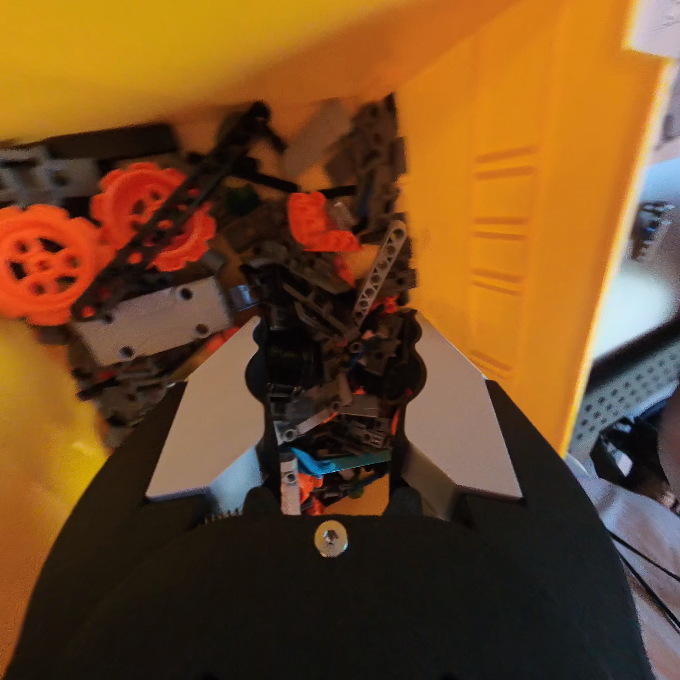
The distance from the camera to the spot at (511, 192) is 10.9 cm.
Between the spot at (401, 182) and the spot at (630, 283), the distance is 30.0 cm.
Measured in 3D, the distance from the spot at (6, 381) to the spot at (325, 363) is 12.5 cm.
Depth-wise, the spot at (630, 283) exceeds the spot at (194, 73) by 21.0 cm.
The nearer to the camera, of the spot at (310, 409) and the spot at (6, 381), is the spot at (6, 381).
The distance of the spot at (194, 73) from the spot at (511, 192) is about 11.3 cm.
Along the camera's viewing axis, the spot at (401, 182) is 15.5 cm out.
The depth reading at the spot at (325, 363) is 16.0 cm.
